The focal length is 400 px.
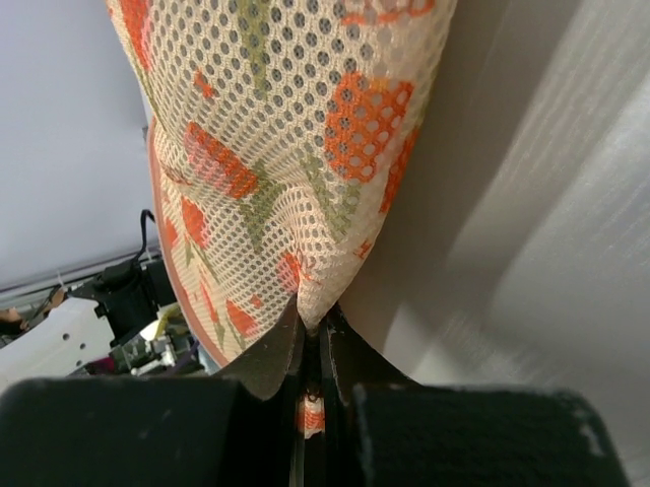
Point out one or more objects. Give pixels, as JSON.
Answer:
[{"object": "mesh", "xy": [284, 153]}]

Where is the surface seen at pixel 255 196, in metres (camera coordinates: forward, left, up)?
(0.130, 0.023, 0.016)

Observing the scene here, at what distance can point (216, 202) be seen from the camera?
0.467ft

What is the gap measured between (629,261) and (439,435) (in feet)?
0.200

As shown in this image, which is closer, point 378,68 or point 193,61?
point 378,68

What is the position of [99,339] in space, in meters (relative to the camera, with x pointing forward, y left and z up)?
(0.440, 0.252, -0.103)

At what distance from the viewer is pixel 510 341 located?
3.96 inches

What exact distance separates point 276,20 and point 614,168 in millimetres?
72

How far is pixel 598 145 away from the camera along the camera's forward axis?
0.068 metres

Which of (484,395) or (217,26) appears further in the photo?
(217,26)

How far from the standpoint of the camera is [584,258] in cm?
7.7

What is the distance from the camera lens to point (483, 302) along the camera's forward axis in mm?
104

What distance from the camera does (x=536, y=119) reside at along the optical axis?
0.077 m

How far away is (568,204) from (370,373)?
0.050 m

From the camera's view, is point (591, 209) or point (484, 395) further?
point (591, 209)

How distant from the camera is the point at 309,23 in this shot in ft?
0.268

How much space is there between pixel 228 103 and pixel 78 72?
0.632 meters

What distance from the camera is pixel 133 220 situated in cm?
82.3
